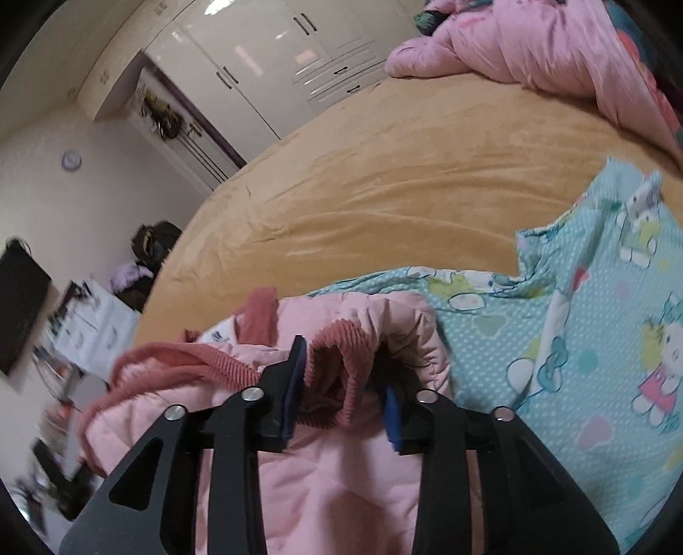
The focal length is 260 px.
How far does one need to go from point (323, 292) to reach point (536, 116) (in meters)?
0.518

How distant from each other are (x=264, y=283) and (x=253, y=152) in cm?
222.1

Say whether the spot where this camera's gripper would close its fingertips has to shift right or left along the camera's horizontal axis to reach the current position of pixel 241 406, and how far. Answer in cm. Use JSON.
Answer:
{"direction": "left", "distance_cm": 3.0}

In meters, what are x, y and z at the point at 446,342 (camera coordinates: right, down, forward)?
(0.090, 0.052, 0.204)

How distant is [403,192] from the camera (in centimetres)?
38.0

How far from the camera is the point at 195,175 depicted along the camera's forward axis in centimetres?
272.8

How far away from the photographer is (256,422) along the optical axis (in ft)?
0.218

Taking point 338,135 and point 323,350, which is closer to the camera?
point 323,350

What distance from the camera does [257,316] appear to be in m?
0.306

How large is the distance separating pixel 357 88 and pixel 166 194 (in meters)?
2.278

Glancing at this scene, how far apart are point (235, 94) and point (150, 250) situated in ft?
5.017

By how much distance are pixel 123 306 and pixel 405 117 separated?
184.4 centimetres

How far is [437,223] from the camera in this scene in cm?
30.0

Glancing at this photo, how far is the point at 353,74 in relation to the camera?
1.723 meters

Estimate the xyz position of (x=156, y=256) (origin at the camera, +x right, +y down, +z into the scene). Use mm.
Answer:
(-1496, -194, 1751)

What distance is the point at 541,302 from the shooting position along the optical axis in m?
0.170

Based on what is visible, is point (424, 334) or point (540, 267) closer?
point (424, 334)

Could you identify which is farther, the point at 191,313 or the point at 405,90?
the point at 405,90

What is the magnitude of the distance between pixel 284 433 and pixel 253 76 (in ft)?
8.119

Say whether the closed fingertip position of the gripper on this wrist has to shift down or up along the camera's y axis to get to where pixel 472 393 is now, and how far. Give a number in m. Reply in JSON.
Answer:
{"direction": "down", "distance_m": 0.047}

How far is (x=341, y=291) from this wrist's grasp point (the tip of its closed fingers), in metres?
0.181

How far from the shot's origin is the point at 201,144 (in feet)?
7.387

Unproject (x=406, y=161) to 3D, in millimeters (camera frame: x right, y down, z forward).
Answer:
(124, -221, 440)

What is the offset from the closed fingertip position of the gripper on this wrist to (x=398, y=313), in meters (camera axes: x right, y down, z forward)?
(0.025, -0.022, -0.017)

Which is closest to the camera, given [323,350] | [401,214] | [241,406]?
[241,406]

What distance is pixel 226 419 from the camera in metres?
0.062

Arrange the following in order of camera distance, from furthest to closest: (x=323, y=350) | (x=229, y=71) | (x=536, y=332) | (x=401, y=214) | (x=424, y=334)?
(x=229, y=71)
(x=401, y=214)
(x=536, y=332)
(x=424, y=334)
(x=323, y=350)
